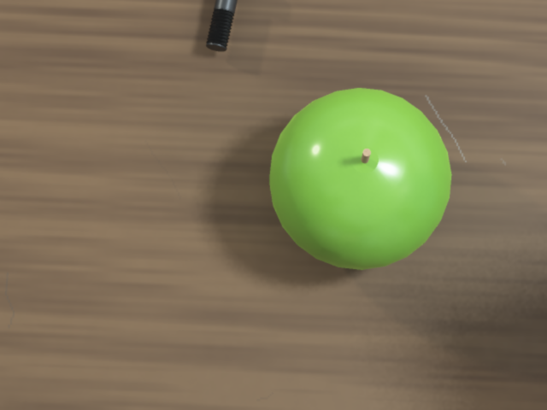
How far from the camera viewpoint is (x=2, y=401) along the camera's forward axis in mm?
540

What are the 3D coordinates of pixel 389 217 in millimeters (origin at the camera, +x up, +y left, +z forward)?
(-4, -37, 501)

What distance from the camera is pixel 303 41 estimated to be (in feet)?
1.858

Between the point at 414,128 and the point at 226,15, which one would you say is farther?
the point at 226,15

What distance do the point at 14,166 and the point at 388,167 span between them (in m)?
0.142

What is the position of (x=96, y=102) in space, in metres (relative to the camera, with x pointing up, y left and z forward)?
(0.037, 0.064, 0.561)

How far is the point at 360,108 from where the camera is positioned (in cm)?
50.7

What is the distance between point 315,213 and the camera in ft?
1.653

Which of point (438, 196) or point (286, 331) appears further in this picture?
point (286, 331)

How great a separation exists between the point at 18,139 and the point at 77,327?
0.072m

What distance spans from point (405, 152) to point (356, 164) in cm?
1.7

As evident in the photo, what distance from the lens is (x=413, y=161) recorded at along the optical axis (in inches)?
19.78

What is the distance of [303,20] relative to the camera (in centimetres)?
56.8

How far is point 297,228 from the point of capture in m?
0.512

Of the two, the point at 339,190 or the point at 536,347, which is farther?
the point at 536,347

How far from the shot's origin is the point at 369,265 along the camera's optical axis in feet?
1.697

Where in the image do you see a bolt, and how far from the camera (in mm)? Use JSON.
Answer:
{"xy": [220, 25], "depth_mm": 556}

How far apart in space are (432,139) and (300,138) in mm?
44
